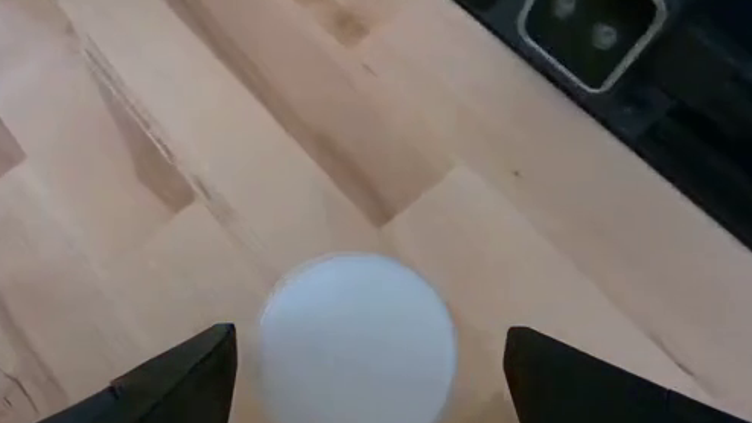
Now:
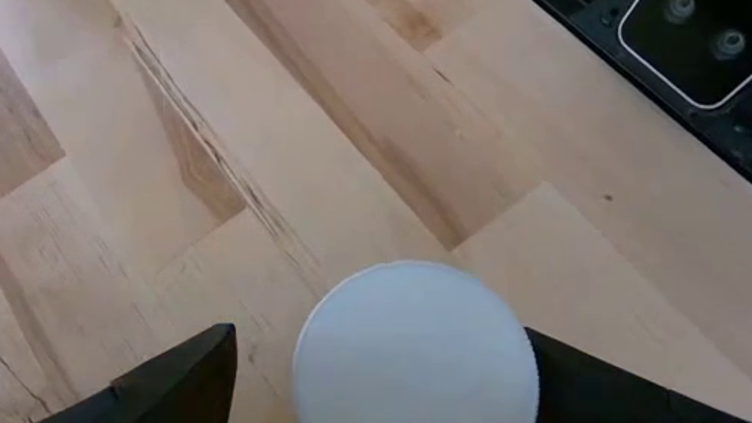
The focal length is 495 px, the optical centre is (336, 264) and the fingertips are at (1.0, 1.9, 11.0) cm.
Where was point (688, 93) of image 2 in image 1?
[582, 79]
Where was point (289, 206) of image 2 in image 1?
[237, 196]
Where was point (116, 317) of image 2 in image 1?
[83, 306]
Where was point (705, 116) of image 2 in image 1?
[598, 99]
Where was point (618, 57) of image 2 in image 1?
[524, 47]
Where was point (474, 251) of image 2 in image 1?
[401, 228]
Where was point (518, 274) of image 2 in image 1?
[440, 246]
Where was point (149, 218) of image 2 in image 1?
[108, 213]
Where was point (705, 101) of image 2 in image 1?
[595, 85]
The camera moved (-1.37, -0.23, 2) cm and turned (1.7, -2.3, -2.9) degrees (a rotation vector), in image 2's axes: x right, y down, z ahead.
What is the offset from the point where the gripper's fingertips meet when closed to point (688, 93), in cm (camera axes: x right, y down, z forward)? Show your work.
Match in image 1: (582, 79)
Lens distortion: small
Without the rotation = (582, 79) rotated by (-1.7, 2.3, 2.9) degrees = (613, 105)
Parallax in x = 613 − 688 = -75 px
Pixels from centre = 613 − 336 = 277 px
Depth = (focal length × move right − pixels from centre × move ahead) / parallax = (495 × (-1.37) − 277 × 2) / (-75) = (-678.15 − 554) / (-75) = -1232.15 / (-75) = 16.4 cm
Right of the camera ≈ 11.9 cm
Down from the camera ≈ -5.7 cm
Offset = (right, down, depth) − fingertips = (11.9, -5.7, 16.4) − (1.0, 1.9, 11.0) = (10.9, -7.6, 5.4) cm
Between the fingers? no
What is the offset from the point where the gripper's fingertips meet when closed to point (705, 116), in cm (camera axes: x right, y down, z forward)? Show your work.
Match in image 1: (598, 99)
Lens distortion: small
Without the rotation = (598, 99) rotated by (-1.7, 2.3, 2.9) degrees = (629, 126)
Parallax in x = 629 − 705 = -76 px
Pixels from centre = 629 − 336 = 293 px
Depth = (focal length × move right − pixels from centre × move ahead) / parallax = (495 × (-1.37) − 293 × 2) / (-76) = (-678.15 − 586) / (-76) = -1264.15 / (-76) = 16.6 cm
Right of the camera ≈ 12.6 cm
Down from the camera ≈ -5.0 cm
Offset = (right, down, depth) − fingertips = (12.6, -5.0, 16.6) − (1.0, 1.9, 11.0) = (11.6, -6.9, 5.6) cm
Between the fingers? no
